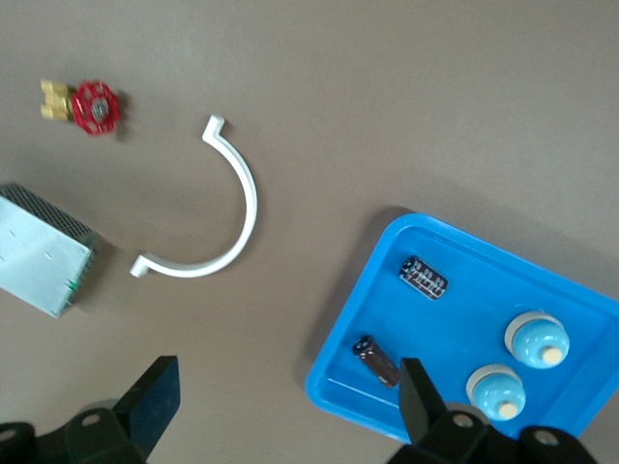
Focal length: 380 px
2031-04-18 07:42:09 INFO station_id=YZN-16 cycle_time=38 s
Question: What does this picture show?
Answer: It shows a blue tray of small parts on a grey-beige surface, with a red-handled valve, a curved white piece and a metal box lying nearby.

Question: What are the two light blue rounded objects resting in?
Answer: A blue tray.

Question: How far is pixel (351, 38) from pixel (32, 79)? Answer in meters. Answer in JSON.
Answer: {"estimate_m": 0.329}

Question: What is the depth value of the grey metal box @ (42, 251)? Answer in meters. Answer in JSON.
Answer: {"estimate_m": 0.395}

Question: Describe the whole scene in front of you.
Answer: You are looking down at a plain grey-beige surface with a blue tray on the right holding two dark cylinders and two light blue rounded objects. To the left are a brass valve with a red handwheel, a curved white handle-like piece and a grey metal box with a perforated side. Your black gripper fingers show along the bottom edge.

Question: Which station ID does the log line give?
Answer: The station ID is YZN-16.

